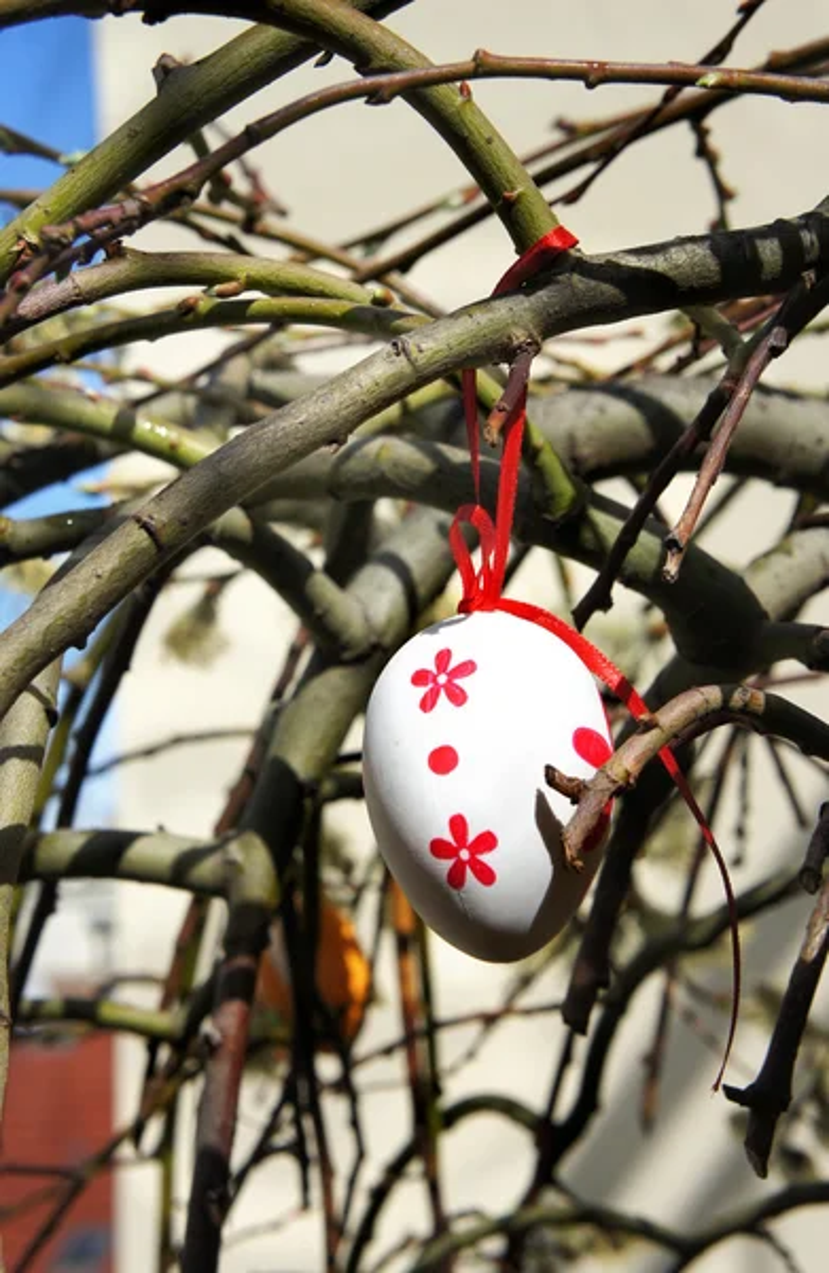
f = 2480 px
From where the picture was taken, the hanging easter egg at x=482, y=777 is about 16 in away.
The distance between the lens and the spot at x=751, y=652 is 20 in.
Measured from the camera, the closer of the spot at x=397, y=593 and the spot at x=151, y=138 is the spot at x=151, y=138.
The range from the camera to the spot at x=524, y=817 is 16 in.
